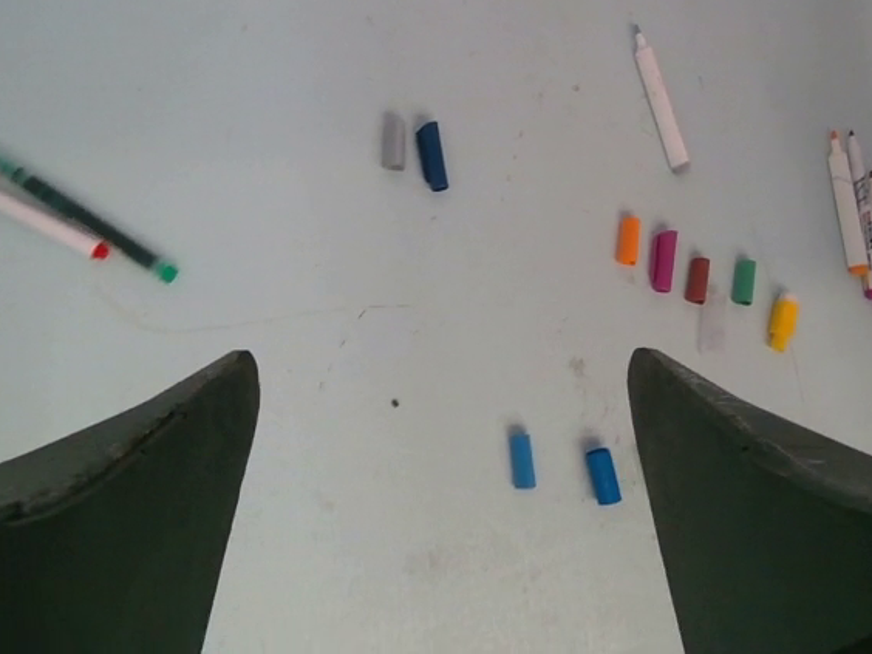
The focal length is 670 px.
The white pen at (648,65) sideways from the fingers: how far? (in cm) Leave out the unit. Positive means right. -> 13.9
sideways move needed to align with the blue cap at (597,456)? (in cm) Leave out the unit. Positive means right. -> 8.8
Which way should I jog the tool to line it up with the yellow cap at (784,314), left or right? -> right
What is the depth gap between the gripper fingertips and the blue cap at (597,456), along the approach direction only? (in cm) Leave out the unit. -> 9.0
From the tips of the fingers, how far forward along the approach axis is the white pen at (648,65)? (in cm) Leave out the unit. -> 33.1
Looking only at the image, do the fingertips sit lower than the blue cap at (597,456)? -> no
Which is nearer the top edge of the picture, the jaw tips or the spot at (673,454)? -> the jaw tips
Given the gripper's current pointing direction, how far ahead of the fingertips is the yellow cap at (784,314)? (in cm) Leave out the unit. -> 19.1
